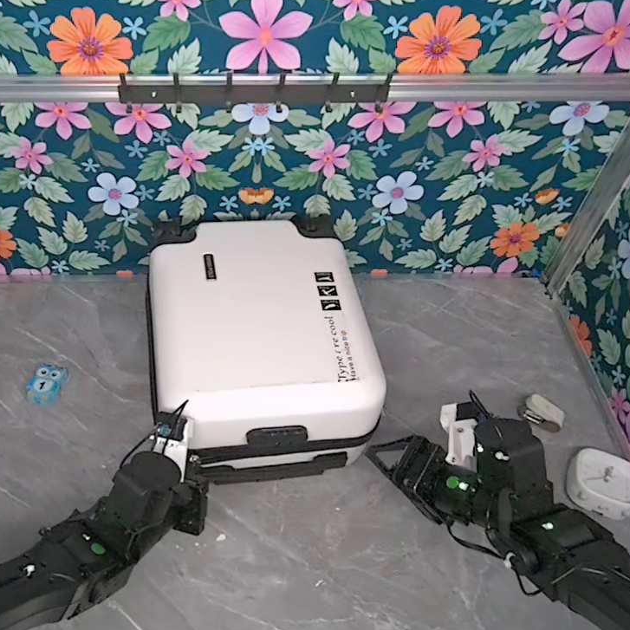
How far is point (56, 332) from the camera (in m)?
1.14
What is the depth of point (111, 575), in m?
0.63
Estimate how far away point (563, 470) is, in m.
0.96
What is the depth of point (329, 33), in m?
0.90
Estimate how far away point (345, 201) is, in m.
1.13
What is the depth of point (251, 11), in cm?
87.2
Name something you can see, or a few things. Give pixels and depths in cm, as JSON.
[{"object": "small teal owl toy", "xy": [46, 384], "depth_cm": 104.9}, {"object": "black hook rack", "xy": [175, 93], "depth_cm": 92.9}]
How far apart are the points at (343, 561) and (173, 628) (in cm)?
25.0
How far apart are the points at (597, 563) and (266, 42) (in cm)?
76.2
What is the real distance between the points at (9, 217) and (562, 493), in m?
1.02
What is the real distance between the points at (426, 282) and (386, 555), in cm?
55.5
